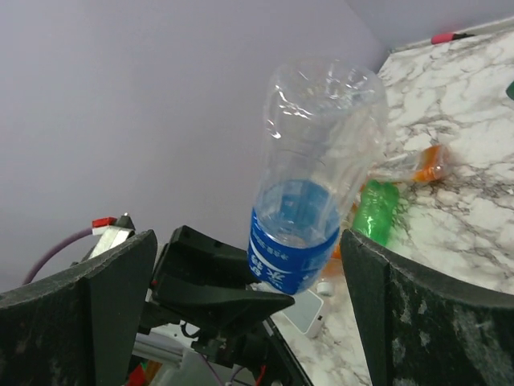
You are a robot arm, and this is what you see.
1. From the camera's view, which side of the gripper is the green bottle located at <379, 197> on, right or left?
right
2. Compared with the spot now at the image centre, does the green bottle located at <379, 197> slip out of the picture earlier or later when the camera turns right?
later
